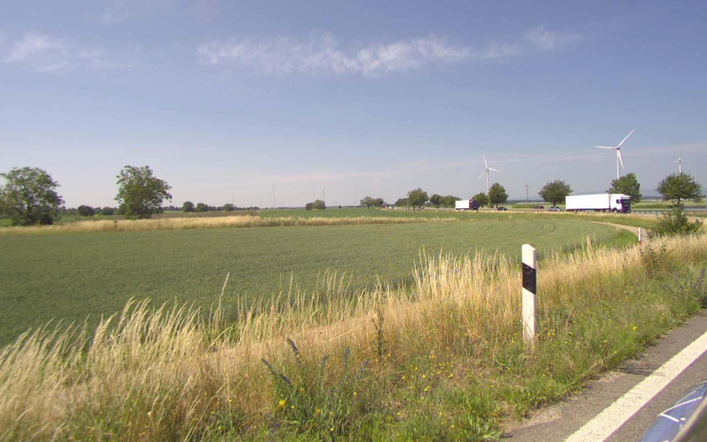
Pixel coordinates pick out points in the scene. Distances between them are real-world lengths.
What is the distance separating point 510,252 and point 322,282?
13.5m

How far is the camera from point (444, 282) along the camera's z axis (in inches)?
755

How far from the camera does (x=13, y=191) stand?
70971mm

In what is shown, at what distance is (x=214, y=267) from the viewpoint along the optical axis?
21.9 metres

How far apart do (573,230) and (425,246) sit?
1936 centimetres

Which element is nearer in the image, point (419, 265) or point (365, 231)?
point (419, 265)

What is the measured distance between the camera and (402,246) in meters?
31.8

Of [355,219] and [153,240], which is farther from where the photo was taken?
[355,219]

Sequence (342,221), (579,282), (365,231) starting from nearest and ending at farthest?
(579,282) → (365,231) → (342,221)

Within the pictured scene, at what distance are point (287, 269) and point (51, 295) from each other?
9.87m

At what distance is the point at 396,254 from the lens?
87.8ft

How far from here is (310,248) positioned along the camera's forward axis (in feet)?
101

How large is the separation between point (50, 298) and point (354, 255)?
15.9 metres

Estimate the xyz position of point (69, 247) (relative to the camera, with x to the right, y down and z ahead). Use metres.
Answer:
(-21.91, 2.01, 31.75)

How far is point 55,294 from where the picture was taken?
52.8ft

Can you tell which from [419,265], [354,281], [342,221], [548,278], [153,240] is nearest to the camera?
[548,278]

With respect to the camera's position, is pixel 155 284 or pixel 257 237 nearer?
pixel 155 284

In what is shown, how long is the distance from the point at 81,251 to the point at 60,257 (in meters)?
2.86

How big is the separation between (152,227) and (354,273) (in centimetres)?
4374

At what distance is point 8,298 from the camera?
51.3 ft

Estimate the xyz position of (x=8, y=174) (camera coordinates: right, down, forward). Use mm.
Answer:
(-62125, -7972, 73170)

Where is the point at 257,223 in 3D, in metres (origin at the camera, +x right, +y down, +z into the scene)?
(-13.35, 0.30, 58.07)

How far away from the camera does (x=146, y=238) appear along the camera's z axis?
39922 millimetres
